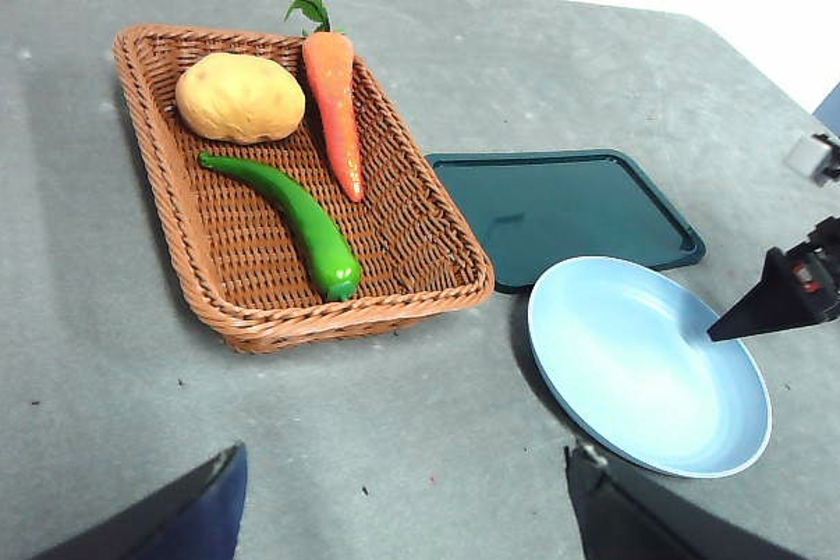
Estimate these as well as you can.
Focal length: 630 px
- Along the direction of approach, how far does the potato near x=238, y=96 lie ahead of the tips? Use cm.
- roughly 36.8 cm
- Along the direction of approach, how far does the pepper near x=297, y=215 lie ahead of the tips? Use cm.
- roughly 31.4 cm
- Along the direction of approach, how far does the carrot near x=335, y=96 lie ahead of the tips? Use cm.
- roughly 40.7 cm
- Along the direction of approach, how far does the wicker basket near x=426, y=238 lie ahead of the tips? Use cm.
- roughly 32.9 cm
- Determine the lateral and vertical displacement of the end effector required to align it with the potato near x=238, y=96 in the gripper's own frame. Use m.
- left: 0.122 m, up: 0.073 m
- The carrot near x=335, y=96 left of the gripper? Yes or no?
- yes
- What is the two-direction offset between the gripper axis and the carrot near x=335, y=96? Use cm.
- left: 5.8 cm, up: 7.3 cm
